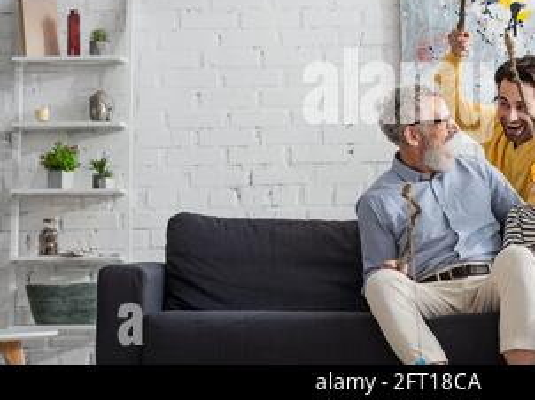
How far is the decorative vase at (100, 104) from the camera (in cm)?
454.3
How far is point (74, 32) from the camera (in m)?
4.57
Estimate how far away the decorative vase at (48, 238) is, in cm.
450.8
